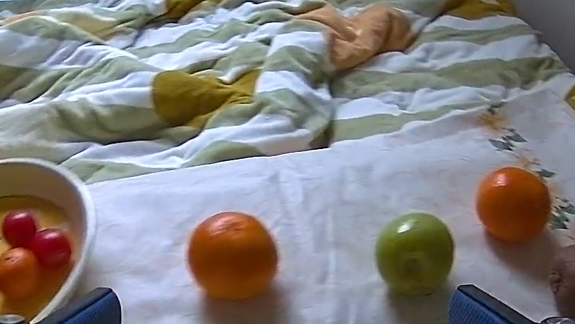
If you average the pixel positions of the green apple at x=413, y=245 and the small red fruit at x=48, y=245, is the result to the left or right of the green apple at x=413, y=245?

left

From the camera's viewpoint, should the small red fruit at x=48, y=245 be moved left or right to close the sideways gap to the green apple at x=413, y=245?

right

